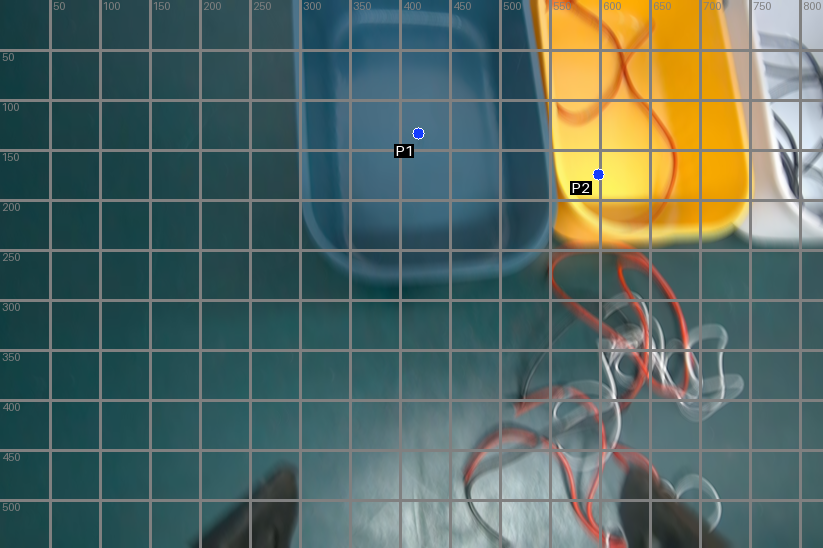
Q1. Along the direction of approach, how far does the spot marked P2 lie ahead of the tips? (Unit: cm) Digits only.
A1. 26.4

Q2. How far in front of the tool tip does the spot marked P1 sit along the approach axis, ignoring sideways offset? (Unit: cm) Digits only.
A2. 25.5

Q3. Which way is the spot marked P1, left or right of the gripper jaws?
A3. left

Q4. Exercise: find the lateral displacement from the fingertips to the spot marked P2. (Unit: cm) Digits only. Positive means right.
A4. 13.4

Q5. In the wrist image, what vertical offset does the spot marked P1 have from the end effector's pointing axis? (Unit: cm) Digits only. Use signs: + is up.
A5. 7.1

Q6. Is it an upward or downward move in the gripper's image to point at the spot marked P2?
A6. up

